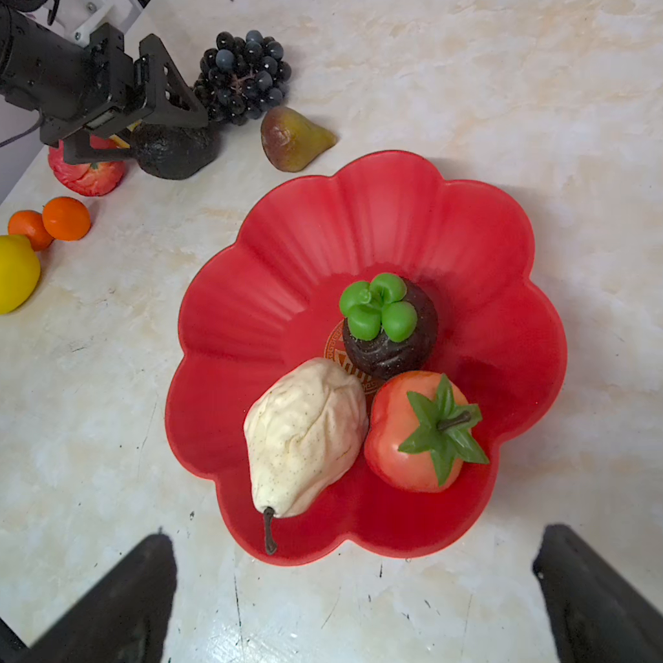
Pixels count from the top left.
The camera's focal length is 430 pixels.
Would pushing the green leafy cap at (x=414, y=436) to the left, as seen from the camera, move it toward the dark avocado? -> yes
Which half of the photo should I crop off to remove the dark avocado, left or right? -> left
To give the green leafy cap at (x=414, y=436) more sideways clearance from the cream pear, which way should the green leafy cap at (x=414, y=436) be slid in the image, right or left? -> right
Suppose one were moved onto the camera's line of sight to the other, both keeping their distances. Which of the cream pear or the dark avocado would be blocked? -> the dark avocado
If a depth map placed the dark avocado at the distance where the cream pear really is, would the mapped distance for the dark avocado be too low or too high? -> too low
